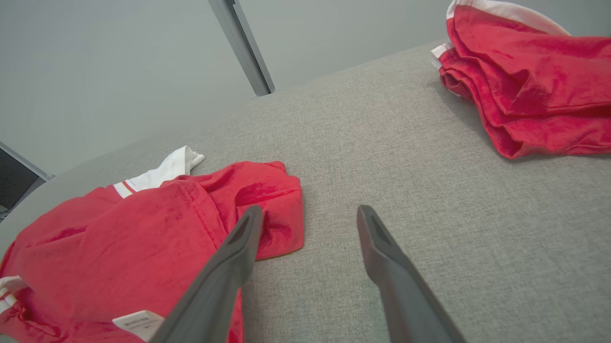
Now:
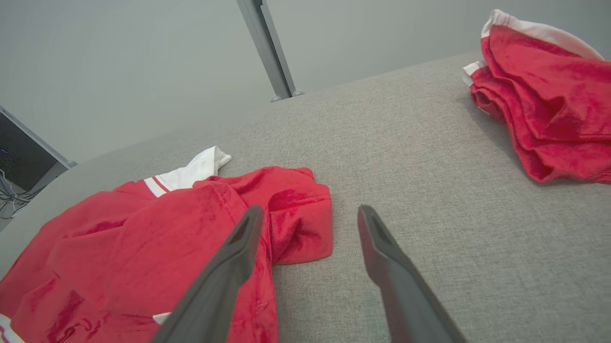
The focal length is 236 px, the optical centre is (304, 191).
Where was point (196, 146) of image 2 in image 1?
[170, 148]
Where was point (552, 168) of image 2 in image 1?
[521, 143]
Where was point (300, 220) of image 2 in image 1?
[267, 213]
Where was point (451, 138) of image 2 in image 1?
[422, 122]
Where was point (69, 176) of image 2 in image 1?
[45, 187]
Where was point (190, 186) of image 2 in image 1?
[157, 186]
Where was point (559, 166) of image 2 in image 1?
[529, 140]
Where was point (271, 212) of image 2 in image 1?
[238, 207]
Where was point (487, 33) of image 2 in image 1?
[451, 14]
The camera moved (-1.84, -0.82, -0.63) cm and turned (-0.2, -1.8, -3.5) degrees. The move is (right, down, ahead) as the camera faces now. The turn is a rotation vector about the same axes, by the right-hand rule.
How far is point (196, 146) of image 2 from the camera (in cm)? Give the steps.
Match in image 1: (170, 148)
Lens distortion: small
Corrected for the turn = (170, 148) rotated by (0.2, 1.8, 3.5) degrees = (182, 140)
Disparity in x = 182 - 196 = -14 px
Pixels from centre = 182 - 304 = -122 px
Depth = (focal length * move right - pixels from centre * move ahead) / disparity = (236 * (-1.84) - (-122) * (-0.63)) / (-14) = (-434.24 - 76.86) / (-14) = -511.1 / (-14) = 36.5 cm
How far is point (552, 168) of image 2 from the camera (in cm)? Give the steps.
Match in image 1: (521, 143)
Lens distortion: too large to triangulate
Depth: about 15.9 cm
